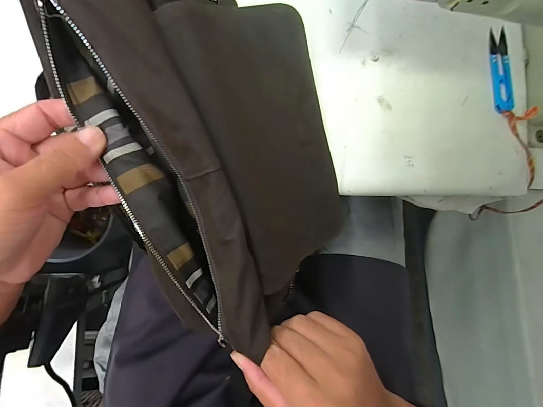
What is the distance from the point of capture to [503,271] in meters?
0.588

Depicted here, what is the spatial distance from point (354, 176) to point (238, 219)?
15.6 centimetres

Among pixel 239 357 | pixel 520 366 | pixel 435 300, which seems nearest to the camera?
pixel 239 357

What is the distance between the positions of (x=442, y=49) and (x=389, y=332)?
36.1 centimetres

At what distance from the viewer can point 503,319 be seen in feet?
1.947

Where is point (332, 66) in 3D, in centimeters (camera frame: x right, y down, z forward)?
(6.7, -15.2, 31.8)

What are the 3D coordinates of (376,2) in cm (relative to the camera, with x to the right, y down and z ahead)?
(12.0, -22.8, 32.5)

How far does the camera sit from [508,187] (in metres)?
0.322

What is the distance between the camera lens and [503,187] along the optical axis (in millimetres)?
322

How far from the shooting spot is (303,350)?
216mm

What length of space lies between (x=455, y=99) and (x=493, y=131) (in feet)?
0.185

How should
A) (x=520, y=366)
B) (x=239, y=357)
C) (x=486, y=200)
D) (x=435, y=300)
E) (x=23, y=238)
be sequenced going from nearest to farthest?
1. (x=23, y=238)
2. (x=239, y=357)
3. (x=486, y=200)
4. (x=520, y=366)
5. (x=435, y=300)

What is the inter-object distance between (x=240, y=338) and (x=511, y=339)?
2.135 feet

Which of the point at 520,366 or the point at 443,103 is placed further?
the point at 520,366

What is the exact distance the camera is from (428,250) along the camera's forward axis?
2.655ft

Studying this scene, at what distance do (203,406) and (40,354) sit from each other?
7.02 inches

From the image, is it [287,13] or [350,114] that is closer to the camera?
[287,13]

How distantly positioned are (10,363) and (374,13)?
0.951 m

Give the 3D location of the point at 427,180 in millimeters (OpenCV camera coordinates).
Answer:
(171, -25, 314)

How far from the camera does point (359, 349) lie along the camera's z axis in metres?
0.219

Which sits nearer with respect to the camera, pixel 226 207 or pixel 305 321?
pixel 226 207

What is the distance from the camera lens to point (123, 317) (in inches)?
16.33

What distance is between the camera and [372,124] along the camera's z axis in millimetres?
320
